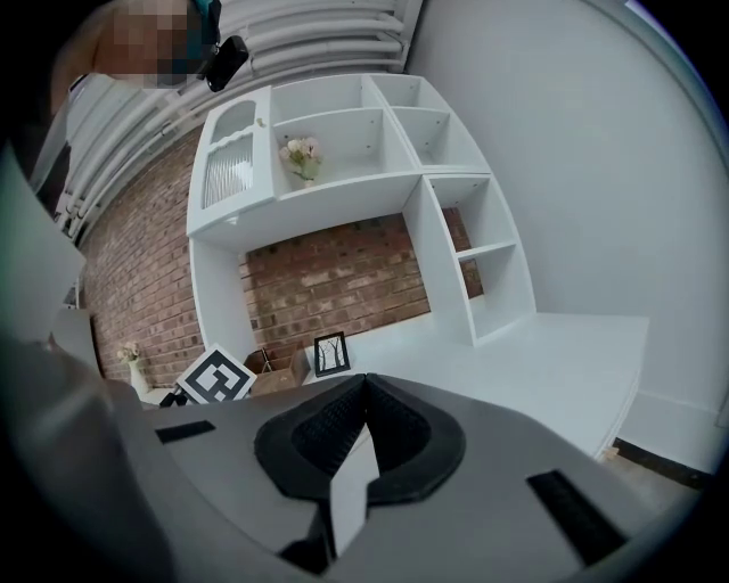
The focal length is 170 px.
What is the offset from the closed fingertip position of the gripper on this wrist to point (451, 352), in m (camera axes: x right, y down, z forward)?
(0.246, 0.123, 0.332)

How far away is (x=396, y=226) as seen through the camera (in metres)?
0.737

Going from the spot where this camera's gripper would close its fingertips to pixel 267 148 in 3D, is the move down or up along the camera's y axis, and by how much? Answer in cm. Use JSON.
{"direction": "up", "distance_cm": 46.6}

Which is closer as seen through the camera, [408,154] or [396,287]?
[408,154]

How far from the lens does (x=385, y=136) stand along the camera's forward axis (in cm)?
50.6

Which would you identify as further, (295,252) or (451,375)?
(295,252)

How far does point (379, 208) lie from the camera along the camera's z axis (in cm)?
59.9

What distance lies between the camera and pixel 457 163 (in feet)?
1.867

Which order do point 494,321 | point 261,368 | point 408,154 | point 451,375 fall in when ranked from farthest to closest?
point 494,321 > point 261,368 > point 408,154 > point 451,375

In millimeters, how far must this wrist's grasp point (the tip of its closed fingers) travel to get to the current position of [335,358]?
476

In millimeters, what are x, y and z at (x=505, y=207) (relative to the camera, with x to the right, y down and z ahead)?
(468, -277, 454)

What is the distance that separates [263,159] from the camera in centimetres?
37.3

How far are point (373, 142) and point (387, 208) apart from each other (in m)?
0.320

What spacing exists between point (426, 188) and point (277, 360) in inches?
27.02

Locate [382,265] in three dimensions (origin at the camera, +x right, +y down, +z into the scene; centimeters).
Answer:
(6.7, -10.2, 72.2)

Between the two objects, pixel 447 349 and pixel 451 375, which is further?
pixel 447 349

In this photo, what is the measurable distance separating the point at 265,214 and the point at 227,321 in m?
0.359

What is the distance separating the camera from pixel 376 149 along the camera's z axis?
620 mm

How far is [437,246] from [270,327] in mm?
711

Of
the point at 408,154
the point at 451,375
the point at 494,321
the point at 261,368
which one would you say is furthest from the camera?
the point at 494,321

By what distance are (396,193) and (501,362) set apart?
0.559 meters

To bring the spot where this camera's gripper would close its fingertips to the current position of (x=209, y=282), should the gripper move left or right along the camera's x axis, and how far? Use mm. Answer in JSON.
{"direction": "left", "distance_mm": 469}

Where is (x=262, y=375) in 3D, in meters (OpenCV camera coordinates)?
(-0.301, 0.248, 0.424)

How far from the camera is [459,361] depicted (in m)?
0.382

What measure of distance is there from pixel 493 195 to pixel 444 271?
0.348m

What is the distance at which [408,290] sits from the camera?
72.6 cm

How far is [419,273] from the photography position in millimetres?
734
